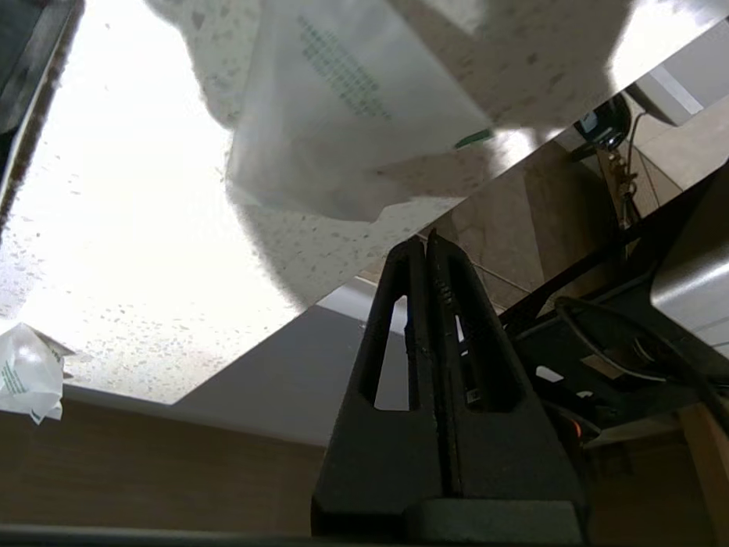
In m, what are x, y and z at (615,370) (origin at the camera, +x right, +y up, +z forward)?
(0.172, -0.067, 0.341)

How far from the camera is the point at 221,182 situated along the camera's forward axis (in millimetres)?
193

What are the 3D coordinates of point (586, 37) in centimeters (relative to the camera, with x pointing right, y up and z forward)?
(6.0, 6.4, 13.6)

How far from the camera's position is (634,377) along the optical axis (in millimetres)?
335

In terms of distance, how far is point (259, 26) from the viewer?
0.142m

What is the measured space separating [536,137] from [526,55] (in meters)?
0.032

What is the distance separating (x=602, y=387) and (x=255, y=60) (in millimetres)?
308

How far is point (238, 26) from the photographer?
143 millimetres

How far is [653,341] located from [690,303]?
0.046 meters

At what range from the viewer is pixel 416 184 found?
0.185 m

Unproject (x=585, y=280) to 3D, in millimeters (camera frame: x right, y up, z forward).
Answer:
(134, -4, 304)

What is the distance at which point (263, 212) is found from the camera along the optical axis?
20.5 centimetres

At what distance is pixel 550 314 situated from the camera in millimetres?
312

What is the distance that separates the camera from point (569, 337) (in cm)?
31.2

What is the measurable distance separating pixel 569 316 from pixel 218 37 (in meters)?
0.235

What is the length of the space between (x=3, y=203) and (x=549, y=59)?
20.3 centimetres

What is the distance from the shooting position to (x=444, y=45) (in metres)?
0.139

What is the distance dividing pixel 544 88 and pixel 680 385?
254 millimetres
